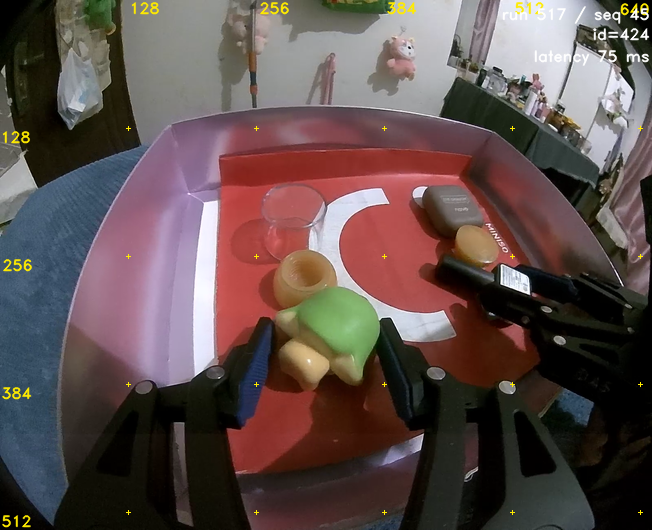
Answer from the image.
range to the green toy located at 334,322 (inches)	3.7
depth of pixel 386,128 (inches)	7.4
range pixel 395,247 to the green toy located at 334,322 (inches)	3.9
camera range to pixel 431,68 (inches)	40.4
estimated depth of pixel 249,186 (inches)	7.8
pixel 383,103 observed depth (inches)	47.2
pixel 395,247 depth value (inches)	6.9
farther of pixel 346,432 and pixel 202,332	pixel 202,332
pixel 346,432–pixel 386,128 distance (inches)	8.6
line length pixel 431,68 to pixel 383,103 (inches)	15.3
